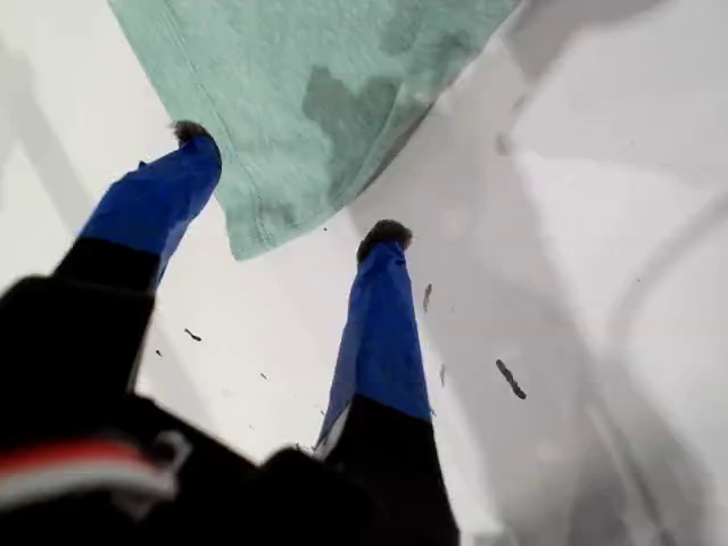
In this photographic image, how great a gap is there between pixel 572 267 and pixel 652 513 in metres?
0.09

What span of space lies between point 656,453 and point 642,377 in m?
0.03

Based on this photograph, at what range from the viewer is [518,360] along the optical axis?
0.608ft

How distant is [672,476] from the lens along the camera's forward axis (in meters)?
0.17

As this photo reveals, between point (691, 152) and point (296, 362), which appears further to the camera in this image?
point (296, 362)

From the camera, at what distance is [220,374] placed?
0.28 meters

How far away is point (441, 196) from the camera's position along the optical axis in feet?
0.59

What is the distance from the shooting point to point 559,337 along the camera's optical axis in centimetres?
17.5

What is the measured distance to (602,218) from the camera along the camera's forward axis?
15.6 centimetres

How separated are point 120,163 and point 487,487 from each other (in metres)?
0.22

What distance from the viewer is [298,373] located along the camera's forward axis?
0.25m

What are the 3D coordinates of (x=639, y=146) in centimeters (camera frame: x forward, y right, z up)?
(14.5, 7.2, 3.3)

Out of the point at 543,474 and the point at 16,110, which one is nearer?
the point at 543,474

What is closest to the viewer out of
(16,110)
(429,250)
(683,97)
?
(683,97)

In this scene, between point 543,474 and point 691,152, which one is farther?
point 543,474

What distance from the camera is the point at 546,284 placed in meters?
0.17

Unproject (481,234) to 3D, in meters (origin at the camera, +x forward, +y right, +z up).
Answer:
(0.177, 0.038, 0.012)

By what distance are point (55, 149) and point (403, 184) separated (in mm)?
204

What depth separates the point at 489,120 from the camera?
164 millimetres

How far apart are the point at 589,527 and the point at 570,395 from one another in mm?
52

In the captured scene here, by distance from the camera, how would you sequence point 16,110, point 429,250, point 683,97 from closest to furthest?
point 683,97 → point 429,250 → point 16,110

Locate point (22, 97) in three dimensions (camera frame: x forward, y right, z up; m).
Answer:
(0.292, -0.175, 0.091)

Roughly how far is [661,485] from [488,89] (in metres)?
0.13
